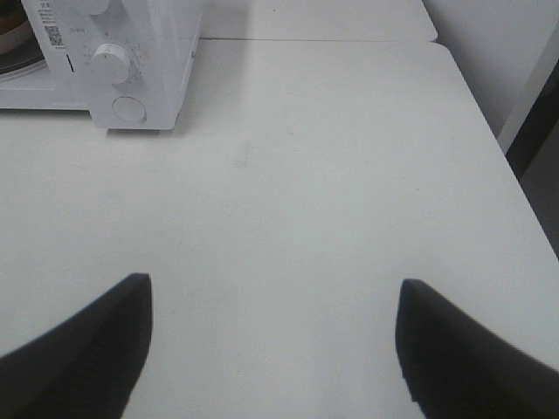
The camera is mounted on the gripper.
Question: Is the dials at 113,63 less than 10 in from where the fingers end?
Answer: no

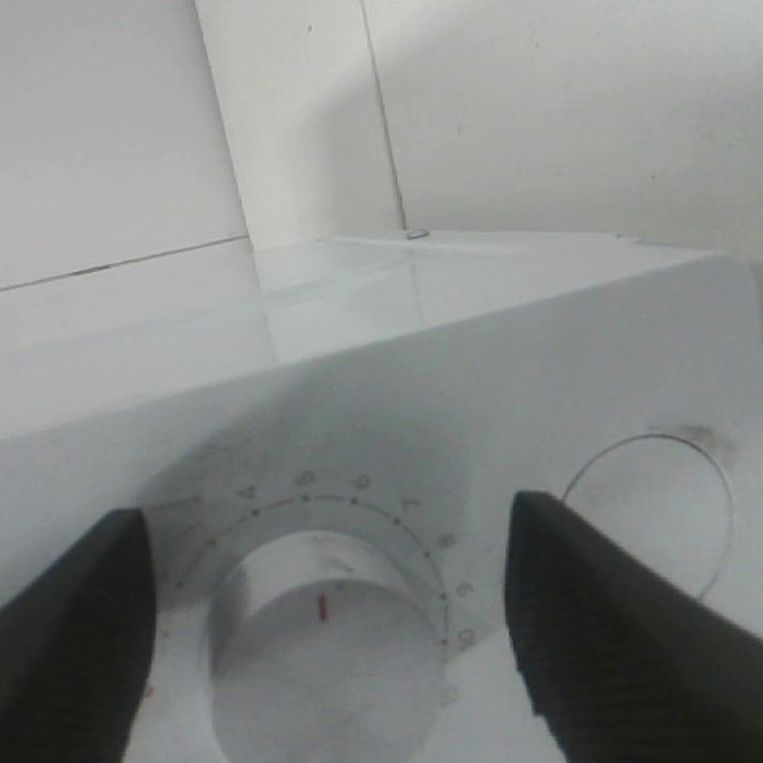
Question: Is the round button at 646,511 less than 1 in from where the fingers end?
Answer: no

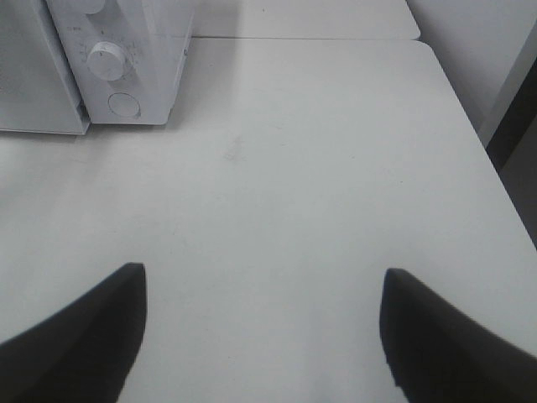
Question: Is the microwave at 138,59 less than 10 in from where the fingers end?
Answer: no

